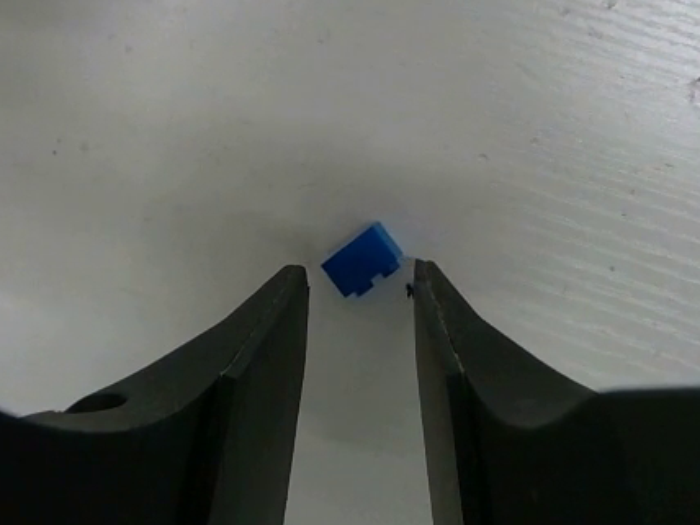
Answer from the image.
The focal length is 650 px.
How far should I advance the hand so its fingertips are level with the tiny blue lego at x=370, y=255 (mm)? 6 millimetres
